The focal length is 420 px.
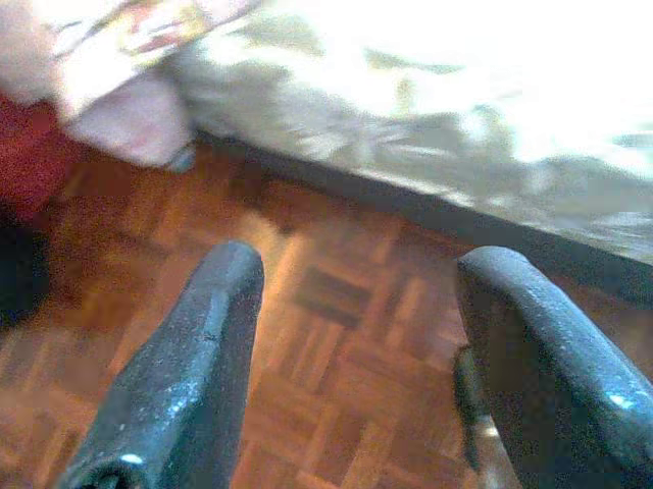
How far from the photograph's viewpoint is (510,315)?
0.247ft

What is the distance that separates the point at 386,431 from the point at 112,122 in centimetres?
61.1

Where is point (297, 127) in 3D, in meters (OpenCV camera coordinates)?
(-0.035, -0.124, 0.448)

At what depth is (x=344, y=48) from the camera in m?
0.341

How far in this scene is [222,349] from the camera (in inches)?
2.58

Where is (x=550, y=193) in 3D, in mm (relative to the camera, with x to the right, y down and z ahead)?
(200, -45, 372)

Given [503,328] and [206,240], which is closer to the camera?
[503,328]

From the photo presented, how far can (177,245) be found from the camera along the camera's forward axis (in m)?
0.795

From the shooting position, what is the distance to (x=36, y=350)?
808 mm

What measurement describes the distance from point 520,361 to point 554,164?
1.026 feet

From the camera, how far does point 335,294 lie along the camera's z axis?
731 millimetres

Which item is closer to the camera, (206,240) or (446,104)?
(446,104)

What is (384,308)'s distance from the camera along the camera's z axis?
721mm

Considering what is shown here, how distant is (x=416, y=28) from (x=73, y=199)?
2.540 feet

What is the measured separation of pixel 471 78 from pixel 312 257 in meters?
0.471

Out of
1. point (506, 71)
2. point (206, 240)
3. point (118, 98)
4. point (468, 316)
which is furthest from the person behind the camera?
point (206, 240)

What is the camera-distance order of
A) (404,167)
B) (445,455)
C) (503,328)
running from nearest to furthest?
(503,328) → (404,167) → (445,455)

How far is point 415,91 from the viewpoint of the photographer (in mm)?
338

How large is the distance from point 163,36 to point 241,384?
0.352 m

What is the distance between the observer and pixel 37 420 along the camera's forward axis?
793mm

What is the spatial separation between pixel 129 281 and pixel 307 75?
0.620 m

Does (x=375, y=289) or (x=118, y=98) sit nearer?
(x=118, y=98)

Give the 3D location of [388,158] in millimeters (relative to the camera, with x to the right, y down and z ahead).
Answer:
(62, -89, 438)
